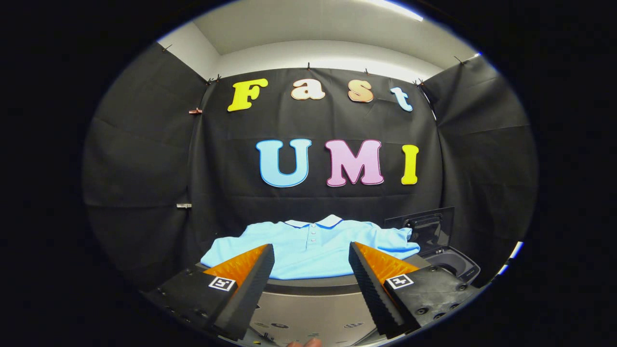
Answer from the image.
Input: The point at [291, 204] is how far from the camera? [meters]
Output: I'd say 0.904 meters.
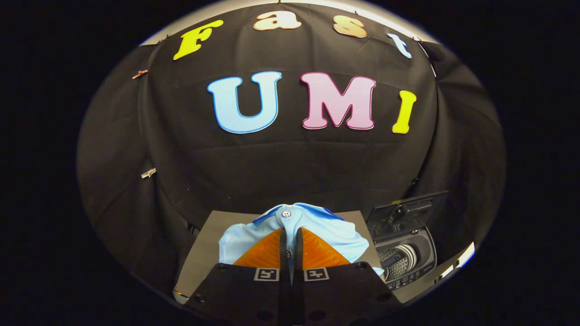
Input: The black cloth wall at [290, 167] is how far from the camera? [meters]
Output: I'd say 0.752 meters.
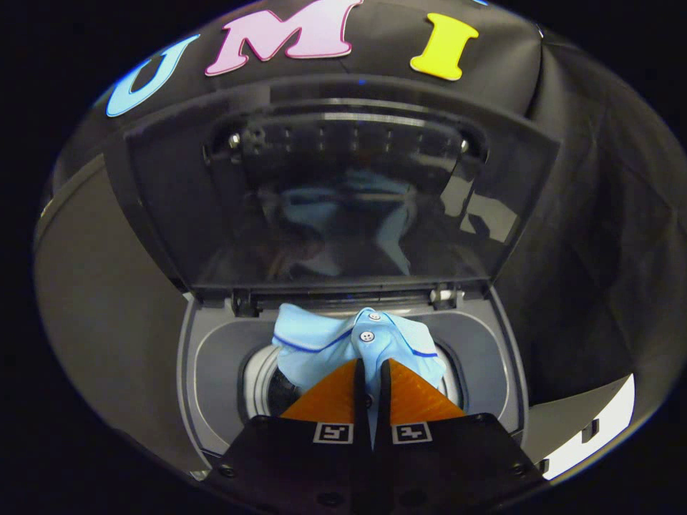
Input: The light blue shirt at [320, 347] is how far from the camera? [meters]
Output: I'd say 0.157 meters.
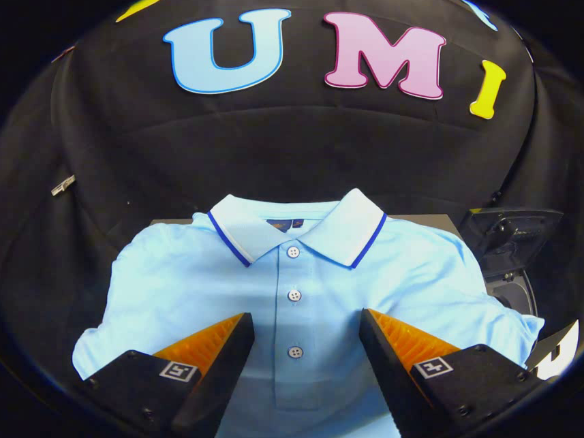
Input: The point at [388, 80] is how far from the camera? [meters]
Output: I'd say 0.461 meters.
